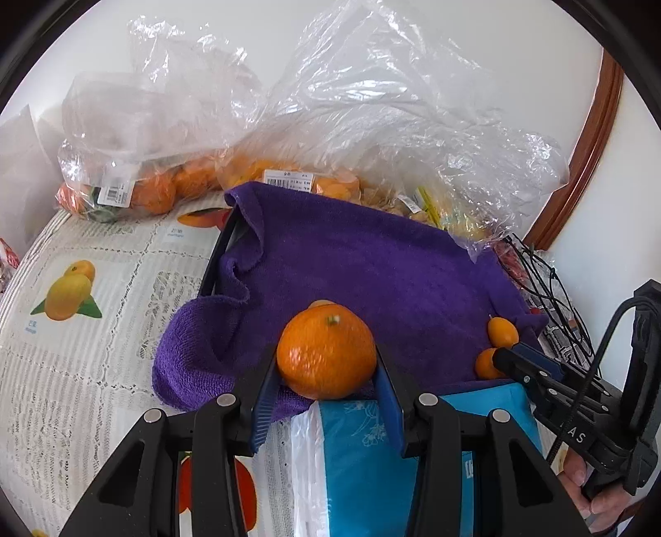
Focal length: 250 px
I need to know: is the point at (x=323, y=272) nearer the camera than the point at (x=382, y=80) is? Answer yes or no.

No

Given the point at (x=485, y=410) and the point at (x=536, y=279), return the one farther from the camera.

The point at (x=536, y=279)

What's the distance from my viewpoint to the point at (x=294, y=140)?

215 mm

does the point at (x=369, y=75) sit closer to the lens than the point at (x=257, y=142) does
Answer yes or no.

Yes

